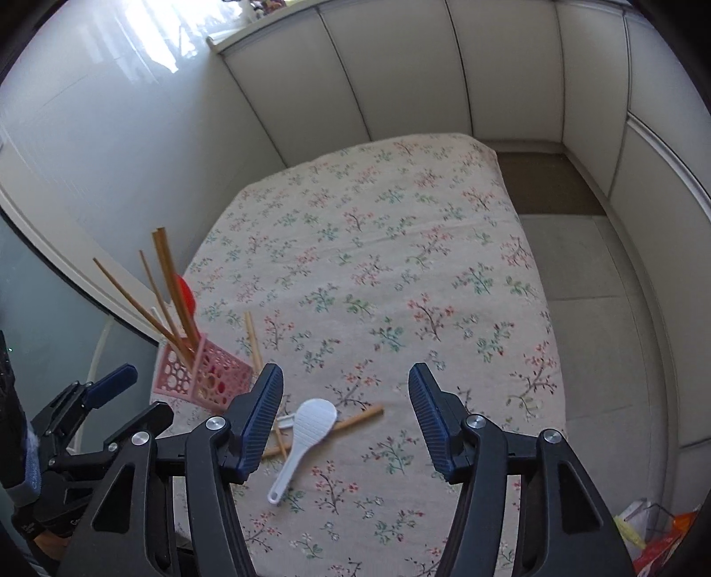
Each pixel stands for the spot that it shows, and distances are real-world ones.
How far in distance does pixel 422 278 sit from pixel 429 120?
0.835m

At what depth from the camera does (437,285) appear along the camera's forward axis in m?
0.320

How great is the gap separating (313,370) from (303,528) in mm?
193

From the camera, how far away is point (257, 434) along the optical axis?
78 millimetres

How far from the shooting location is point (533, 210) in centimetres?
70.4

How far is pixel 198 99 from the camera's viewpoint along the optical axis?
60.3 cm

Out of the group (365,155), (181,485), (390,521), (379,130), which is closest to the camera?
(390,521)

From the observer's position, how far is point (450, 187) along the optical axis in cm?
40.7

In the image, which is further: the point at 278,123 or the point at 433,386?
the point at 278,123

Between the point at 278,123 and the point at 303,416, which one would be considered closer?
the point at 303,416

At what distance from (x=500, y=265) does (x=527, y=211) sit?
2.019 feet

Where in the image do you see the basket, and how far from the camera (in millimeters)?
(200, 377), 252 millimeters

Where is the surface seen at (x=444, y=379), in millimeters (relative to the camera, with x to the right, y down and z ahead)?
(101, 83, 263)

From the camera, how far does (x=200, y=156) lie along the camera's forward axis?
663 millimetres

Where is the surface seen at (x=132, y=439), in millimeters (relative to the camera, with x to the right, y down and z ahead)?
(-69, 45, 58)

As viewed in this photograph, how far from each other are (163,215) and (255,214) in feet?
0.920

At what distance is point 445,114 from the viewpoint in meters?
0.784

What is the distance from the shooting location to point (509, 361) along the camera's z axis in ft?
0.800
